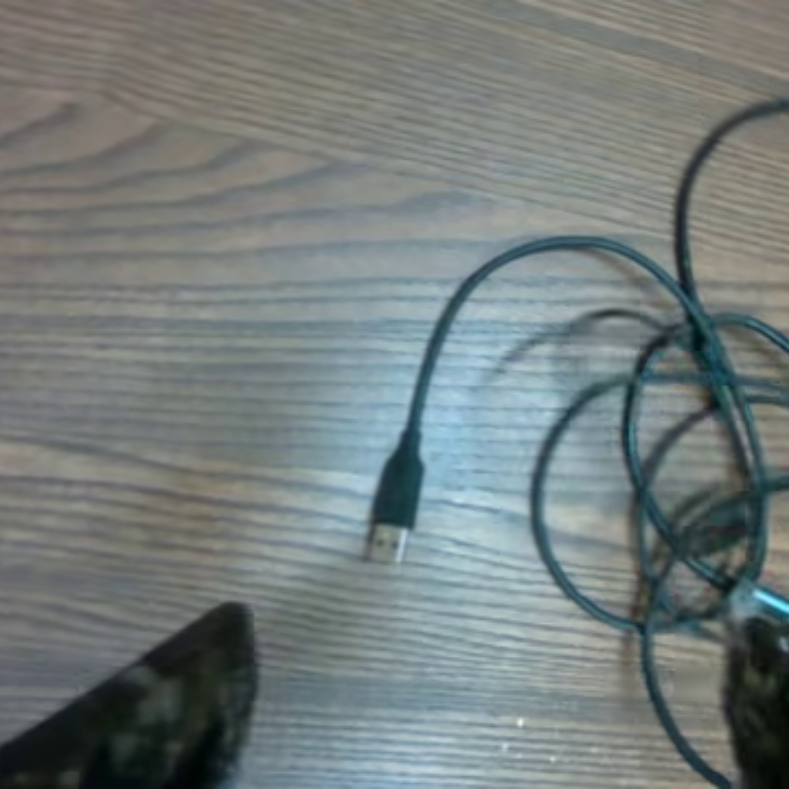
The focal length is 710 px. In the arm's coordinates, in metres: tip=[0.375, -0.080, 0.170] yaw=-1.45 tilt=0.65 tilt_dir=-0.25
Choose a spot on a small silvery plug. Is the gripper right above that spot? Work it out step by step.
Small silvery plug: at (389, 531)
Going straight down, the gripper lands at: (369, 552)
Offset right in the image ≈ 0.007 m
Offset up in the image ≈ 0.008 m
Image right, in the arm's axes = (cos(yaw), sin(yaw)) = (cos(-1.45), sin(-1.45)) = (0.121, -0.993)
Image up, in the arm's axes = (-sin(yaw), cos(yaw)) = (0.993, 0.121)
Move = offset right × image right + offset up × image up = 0.007 × (0.121, -0.993) + 0.008 × (0.993, 0.121) = (0.009, -0.006) m
Goal = tip + move = (0.375, -0.080) + (0.009, -0.006) = (0.384, -0.086) m
Distance to move = √(0.009² + (-0.006)²) = 0.011 m
Lined up (within 0.02 m)? 0.011 < 0.02, so yes
